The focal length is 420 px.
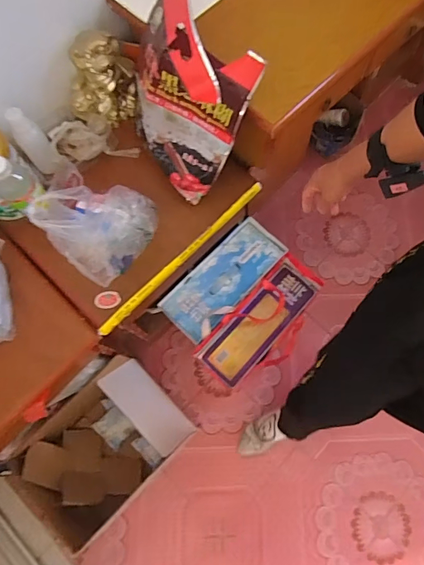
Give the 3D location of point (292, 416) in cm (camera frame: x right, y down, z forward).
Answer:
(19.0, 28.9, 93.2)

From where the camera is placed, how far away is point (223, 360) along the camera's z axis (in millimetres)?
1127

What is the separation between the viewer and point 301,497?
120.9cm

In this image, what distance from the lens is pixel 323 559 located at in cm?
115.8

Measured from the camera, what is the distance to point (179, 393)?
131.1cm

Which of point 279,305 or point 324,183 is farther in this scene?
point 279,305

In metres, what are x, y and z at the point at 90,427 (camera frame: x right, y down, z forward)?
(-0.326, 0.399, 1.274)

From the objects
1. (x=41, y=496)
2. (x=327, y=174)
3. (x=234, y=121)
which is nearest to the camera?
(x=327, y=174)

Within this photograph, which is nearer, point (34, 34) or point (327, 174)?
point (327, 174)

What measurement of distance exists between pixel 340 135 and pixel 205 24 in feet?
2.33

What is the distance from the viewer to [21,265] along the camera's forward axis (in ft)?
3.03

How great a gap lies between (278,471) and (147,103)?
3.425 feet

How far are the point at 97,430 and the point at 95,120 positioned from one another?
2.752ft

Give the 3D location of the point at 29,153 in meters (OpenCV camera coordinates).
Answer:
(-0.361, -0.273, 0.887)

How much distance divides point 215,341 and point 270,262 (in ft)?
0.84

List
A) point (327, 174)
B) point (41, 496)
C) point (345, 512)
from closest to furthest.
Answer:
1. point (327, 174)
2. point (41, 496)
3. point (345, 512)

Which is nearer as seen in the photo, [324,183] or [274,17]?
[324,183]

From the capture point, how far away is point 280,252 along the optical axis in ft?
3.65

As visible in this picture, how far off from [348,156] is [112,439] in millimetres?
1030

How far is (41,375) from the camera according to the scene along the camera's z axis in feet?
2.89

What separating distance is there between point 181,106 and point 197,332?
55.6 cm

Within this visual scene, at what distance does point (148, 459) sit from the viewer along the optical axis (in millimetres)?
1213

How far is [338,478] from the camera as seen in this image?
3.969ft
